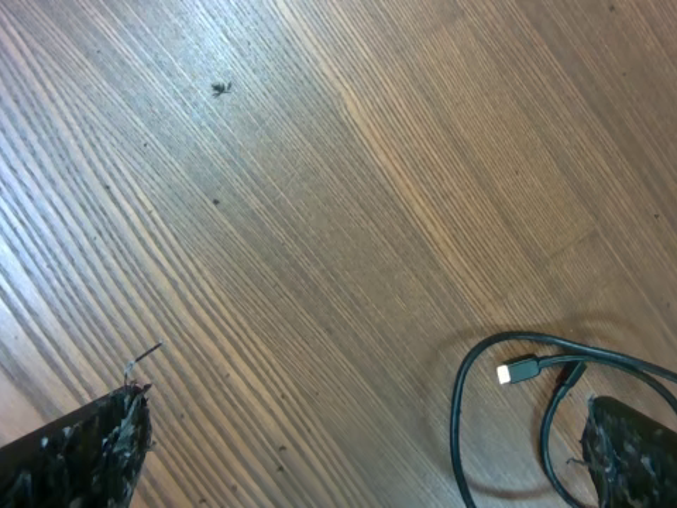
[request] What distance is pixel (x=672, y=227) from the camera at?
Options: 1.45 meters | 0.30 meters | 3.20 meters | 0.66 meters
[reply] 0.30 meters
[request] Between the loose coil at pixel (x=456, y=405) and pixel (x=127, y=277), how far is it?
Options: 0.12 meters | 0.22 meters
[reply] 0.22 meters
[request] the loose coil at pixel (x=456, y=405) further than 0.1 meters from cam
Options: Yes | No
[reply] Yes
[request] What's the camera depth reading for the wooden worktop at pixel (x=343, y=168)?
Options: 0.28 meters | 0.15 meters | 0.54 meters | 0.08 meters
[reply] 0.28 meters
[request] Along the viewing direction, how far away is pixel (x=255, y=391)?
Options: 0.18 meters | 0.46 meters | 0.28 meters
[reply] 0.28 meters
[request] Range to pixel (x=127, y=277)?
Options: 0.28 meters | 0.18 meters
[reply] 0.28 meters
[request] Estimate how far from the lens pixel (x=574, y=192) is.
Options: 0.29 meters | 0.19 meters
[reply] 0.29 meters
[request] Say the depth of pixel (x=145, y=116).
Options: 0.09 meters | 0.19 meters | 0.13 meters | 0.27 meters
[reply] 0.27 meters
